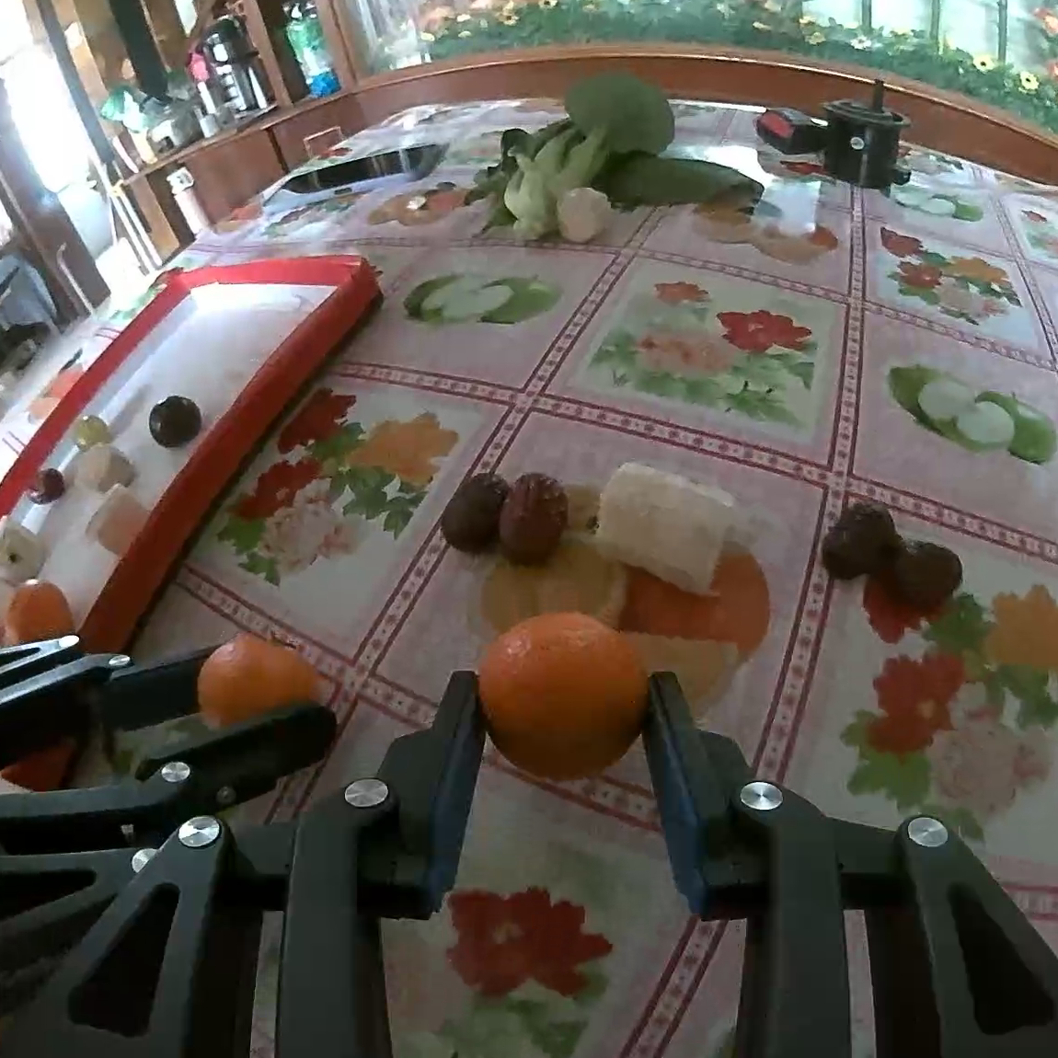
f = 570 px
[request] Along the image's horizontal, which way should someone push the small dark round fruit near <471, 515> to move it toward the white chunk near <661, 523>, left or right?
Options: right | left
[reply] right
[request] A lid slides in horizontally and hides the white chunk only after hiding the small dark round fruit near <471, 515>. From which side of the image does it enter: right or left?
Options: left | right
[reply] left
